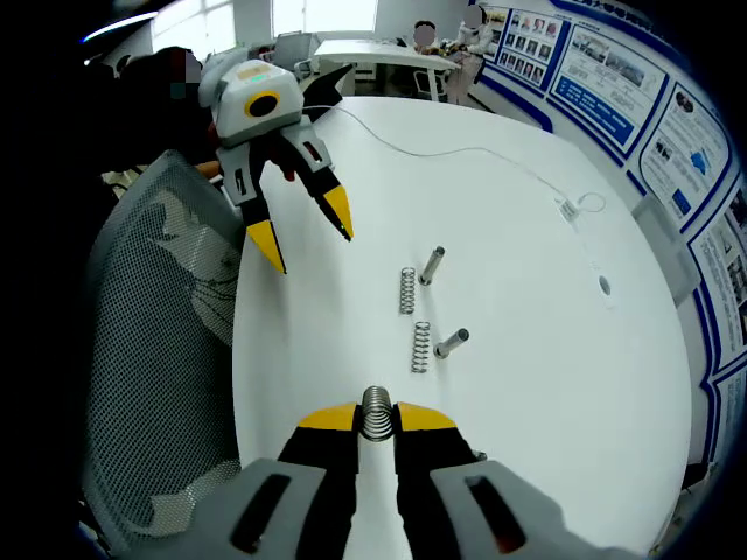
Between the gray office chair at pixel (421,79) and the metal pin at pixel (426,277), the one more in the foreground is the metal pin.
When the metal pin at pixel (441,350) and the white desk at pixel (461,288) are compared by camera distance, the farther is the white desk.
